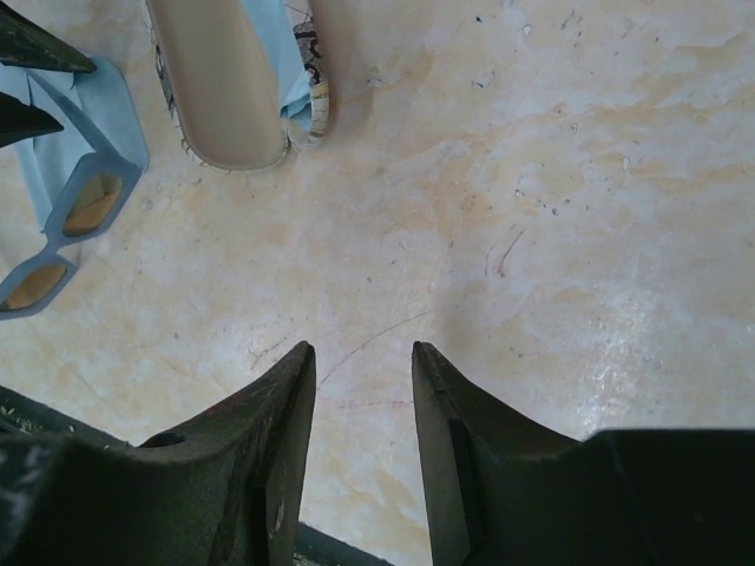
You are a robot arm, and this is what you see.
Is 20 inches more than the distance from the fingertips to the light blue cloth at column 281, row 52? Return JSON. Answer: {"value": true}
